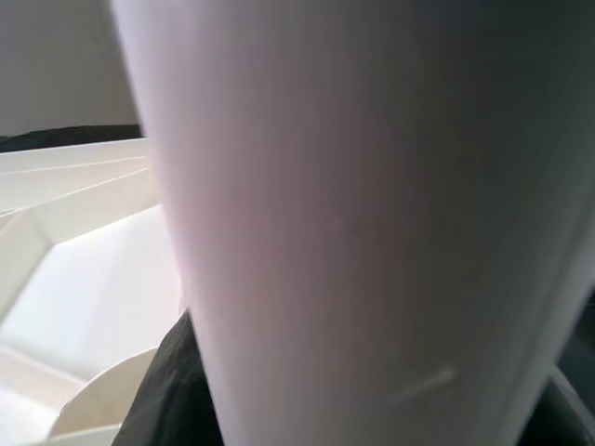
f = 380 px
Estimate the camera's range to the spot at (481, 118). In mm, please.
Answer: 48 millimetres.
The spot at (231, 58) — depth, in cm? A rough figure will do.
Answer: 5 centimetres.
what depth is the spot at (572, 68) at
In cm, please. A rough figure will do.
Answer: 5 centimetres.
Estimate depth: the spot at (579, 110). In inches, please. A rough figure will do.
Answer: 2 inches.
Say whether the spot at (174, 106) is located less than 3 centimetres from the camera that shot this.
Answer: No.
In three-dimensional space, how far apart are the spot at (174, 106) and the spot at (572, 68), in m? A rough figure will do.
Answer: 0.06 metres.
